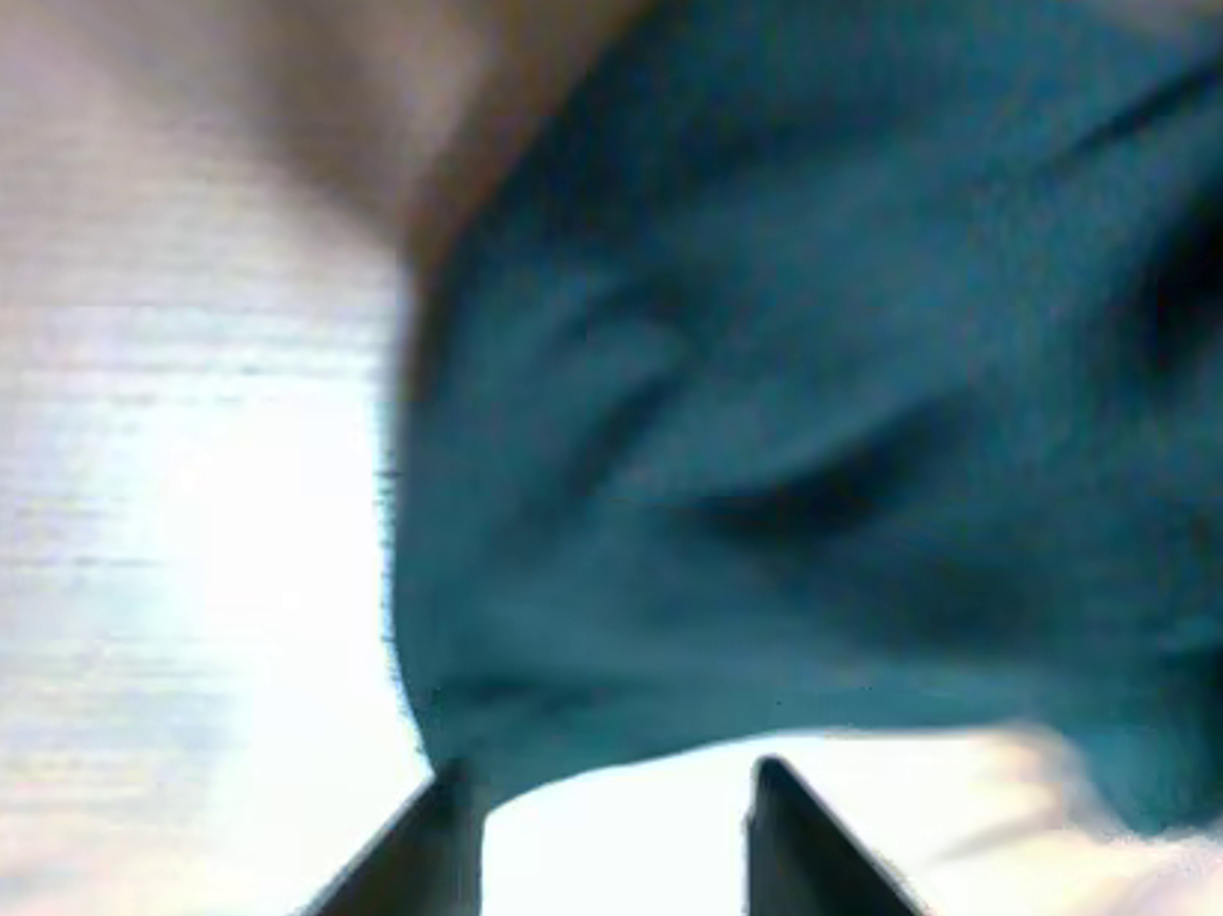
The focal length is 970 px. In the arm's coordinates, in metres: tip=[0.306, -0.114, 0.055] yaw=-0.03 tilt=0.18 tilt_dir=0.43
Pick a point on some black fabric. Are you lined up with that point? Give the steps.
Black fabric: at (974, 405)
Spot straight below the gripper: (523, 529)
Offset right in the picture ≈ 0.072 m
Offset up in the picture ≈ 0.018 m
Picture right, in the arm's axes = (cos(yaw), sin(yaw)) = (cos(-0.03), sin(-0.03)) = (1.000, -0.030)
Picture up, in the arm's axes = (-sin(yaw), cos(yaw)) = (0.030, 1.000)
Move = offset right × picture right + offset up × picture up = 0.072 × (1.000, -0.030) + 0.018 × (0.030, 1.000) = (0.073, 0.016) m
New position = tip + move = (0.306, -0.114) + (0.073, 0.016) = (0.379, -0.098) m
Distance to move = √(0.073² + 0.016²) = 0.075 m
Lined up (within 0.02 m)? 0.075 ≥ 0.02, so no
